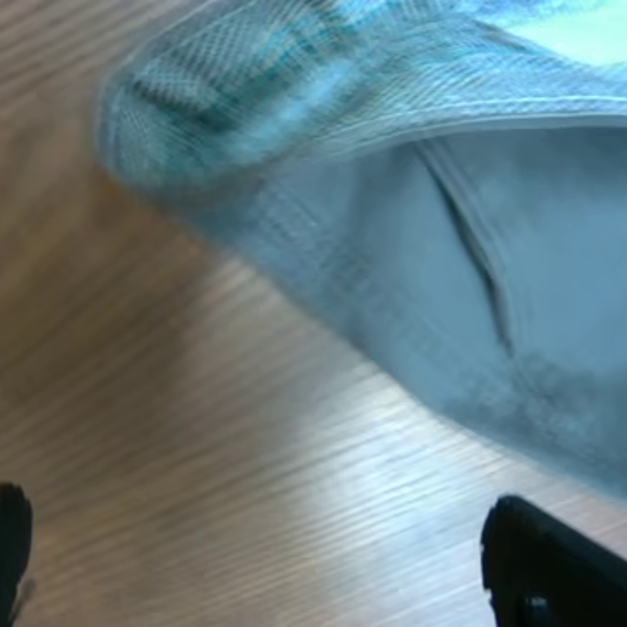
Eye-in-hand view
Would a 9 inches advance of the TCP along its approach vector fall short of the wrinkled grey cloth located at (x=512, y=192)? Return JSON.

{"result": false}

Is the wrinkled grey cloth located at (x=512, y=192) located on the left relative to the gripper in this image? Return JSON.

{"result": false}

